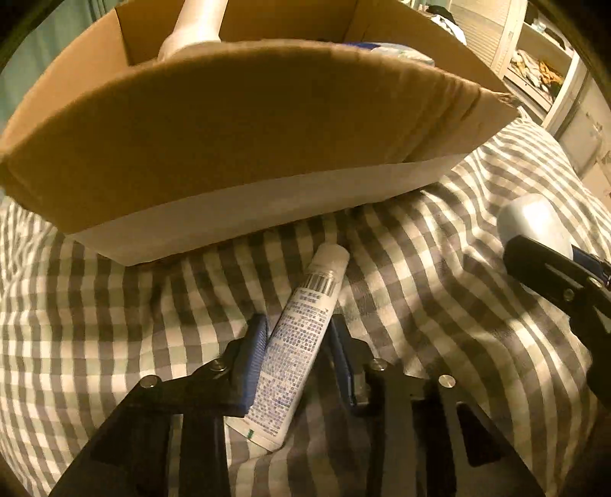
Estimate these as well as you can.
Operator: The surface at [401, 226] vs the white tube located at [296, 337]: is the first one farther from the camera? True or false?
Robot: True
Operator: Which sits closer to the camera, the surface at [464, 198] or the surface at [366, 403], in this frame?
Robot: The surface at [464, 198] and the surface at [366, 403] differ in depth, and the closer of them is the surface at [366, 403].
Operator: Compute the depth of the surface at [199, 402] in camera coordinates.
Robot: The camera is separated from the surface at [199, 402] by 0.061 metres.
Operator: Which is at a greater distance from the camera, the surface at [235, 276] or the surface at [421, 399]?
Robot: Of the surface at [235, 276] and the surface at [421, 399], the more distant from the viewpoint is the surface at [235, 276].
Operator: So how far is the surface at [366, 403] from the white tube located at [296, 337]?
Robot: Straight-line distance, the surface at [366, 403] to the white tube located at [296, 337]: 0.046 metres.
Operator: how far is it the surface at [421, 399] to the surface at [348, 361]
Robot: The distance of the surface at [421, 399] from the surface at [348, 361] is about 0.032 metres.
